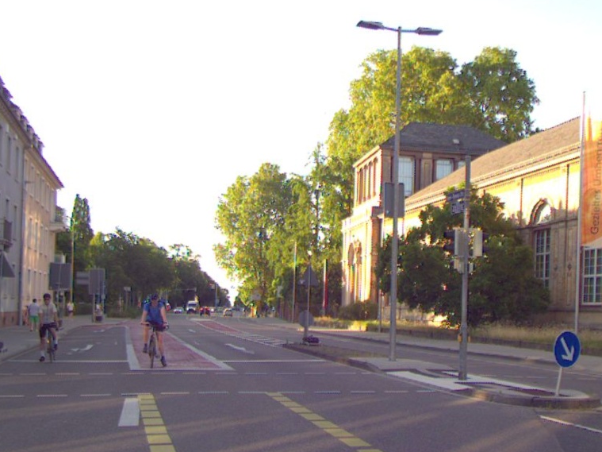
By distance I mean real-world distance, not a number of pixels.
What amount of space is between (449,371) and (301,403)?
655cm

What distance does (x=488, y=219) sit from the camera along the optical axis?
4529 cm

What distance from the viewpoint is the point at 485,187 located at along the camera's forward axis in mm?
44518

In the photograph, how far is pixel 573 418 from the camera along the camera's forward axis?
10.1 meters

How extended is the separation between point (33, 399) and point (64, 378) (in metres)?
3.04

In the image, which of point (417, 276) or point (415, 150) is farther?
point (415, 150)

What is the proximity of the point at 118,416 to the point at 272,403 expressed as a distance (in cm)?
238

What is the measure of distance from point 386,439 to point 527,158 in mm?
39856

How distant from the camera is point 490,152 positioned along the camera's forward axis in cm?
6062

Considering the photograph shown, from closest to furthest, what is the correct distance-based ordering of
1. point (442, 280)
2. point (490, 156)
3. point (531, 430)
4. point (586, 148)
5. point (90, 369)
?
point (531, 430) → point (90, 369) → point (586, 148) → point (442, 280) → point (490, 156)

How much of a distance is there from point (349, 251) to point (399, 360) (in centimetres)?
6012

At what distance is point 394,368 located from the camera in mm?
17279

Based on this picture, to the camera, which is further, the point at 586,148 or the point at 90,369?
the point at 586,148

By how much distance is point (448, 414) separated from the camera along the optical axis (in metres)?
10.2

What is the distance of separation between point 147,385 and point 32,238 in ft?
155

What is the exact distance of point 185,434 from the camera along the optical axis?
845cm

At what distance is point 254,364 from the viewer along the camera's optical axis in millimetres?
18009

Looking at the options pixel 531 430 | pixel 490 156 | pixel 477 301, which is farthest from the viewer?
pixel 490 156

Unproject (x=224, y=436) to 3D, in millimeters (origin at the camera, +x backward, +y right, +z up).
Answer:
(-8352, -828, -2205)

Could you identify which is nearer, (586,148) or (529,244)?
(586,148)

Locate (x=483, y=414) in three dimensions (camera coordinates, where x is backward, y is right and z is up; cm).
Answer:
(-1027, 244, -242)

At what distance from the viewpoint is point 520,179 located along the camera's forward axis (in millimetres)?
47332

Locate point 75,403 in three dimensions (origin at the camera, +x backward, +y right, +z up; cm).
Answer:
(-1097, -322, -244)
